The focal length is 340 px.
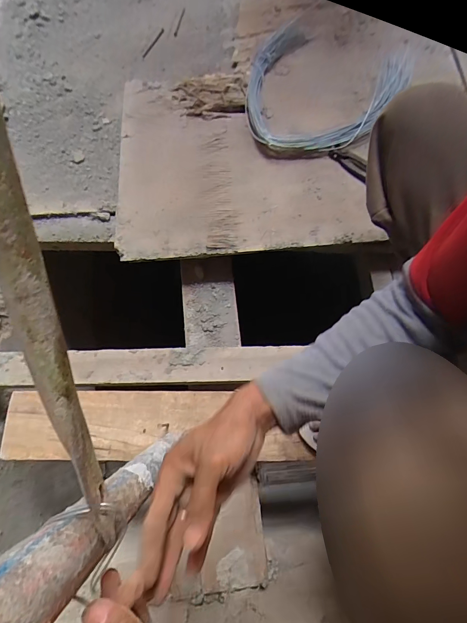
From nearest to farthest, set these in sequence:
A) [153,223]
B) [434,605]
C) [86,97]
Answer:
[434,605] < [153,223] < [86,97]

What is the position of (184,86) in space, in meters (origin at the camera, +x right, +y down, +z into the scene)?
(-0.112, -0.519, 0.776)

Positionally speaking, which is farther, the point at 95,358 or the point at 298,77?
the point at 298,77

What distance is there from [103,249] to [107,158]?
0.695 ft

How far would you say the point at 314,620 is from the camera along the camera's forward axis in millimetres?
499

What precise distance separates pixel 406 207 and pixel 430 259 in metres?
0.152

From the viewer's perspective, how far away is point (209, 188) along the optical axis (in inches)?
28.17

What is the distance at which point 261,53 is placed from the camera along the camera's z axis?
82.8 centimetres

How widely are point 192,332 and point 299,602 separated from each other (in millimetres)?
482

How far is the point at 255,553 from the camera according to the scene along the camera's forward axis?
0.577 meters

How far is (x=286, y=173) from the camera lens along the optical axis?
72.7cm

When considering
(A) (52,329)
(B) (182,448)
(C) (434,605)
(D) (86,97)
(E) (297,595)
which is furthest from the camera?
(D) (86,97)

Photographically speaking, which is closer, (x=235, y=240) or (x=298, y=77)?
(x=235, y=240)

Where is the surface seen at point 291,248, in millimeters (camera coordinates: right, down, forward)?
(116, -127, 677)

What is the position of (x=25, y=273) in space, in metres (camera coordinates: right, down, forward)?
(-0.094, -0.017, 0.153)

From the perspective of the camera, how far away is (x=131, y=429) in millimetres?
586

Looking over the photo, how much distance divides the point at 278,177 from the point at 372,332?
482 millimetres

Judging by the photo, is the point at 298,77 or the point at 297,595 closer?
the point at 297,595

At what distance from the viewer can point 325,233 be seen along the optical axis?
672 mm

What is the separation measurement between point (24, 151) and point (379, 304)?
0.833 meters

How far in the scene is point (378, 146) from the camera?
0.450 meters

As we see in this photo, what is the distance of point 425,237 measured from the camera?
0.454 meters

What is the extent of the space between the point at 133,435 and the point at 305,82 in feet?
2.904
